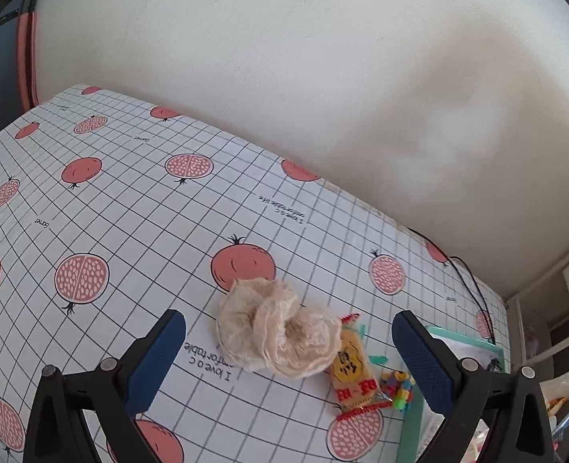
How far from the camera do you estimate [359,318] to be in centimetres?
26.2

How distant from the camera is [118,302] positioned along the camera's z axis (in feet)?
0.627

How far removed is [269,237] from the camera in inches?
11.53

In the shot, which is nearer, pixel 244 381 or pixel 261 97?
pixel 244 381

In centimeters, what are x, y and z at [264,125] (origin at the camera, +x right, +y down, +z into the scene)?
(-3.6, -19.2, 41.3)

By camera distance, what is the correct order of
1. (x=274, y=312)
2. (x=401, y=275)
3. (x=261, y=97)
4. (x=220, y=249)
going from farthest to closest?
(x=261, y=97) > (x=401, y=275) > (x=220, y=249) > (x=274, y=312)

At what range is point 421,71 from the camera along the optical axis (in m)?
0.264

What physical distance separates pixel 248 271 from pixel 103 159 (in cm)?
28.2

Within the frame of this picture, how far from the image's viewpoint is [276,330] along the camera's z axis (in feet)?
0.590

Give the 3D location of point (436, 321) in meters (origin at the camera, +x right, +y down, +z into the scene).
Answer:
(0.223, 0.130, 0.292)

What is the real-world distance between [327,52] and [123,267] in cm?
39.7

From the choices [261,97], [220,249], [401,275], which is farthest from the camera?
[261,97]

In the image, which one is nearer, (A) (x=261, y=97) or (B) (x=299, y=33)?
(B) (x=299, y=33)

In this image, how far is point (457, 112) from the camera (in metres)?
0.277

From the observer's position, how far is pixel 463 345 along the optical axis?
0.280 metres

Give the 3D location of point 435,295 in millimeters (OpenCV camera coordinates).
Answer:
(236, 98, 321)

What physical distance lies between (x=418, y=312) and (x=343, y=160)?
0.903ft

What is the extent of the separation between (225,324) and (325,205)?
0.228 metres

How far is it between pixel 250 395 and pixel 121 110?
0.524 metres

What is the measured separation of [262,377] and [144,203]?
239mm

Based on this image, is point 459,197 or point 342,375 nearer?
point 342,375

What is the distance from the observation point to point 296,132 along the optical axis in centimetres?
40.4

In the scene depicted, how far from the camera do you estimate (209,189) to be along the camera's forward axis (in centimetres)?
31.1
